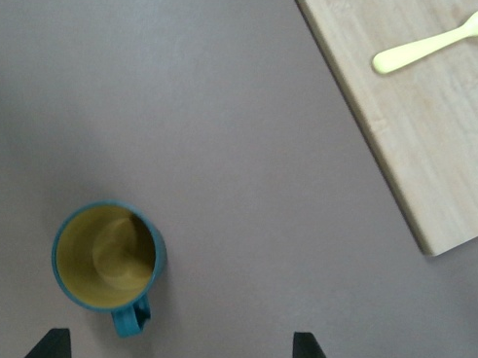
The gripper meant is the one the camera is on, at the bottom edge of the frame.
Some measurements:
**left or right for the cup**
Left

**What distance is the cup from the camera at? No need to be exact. Write numbers in words.**
Thirty-eight centimetres

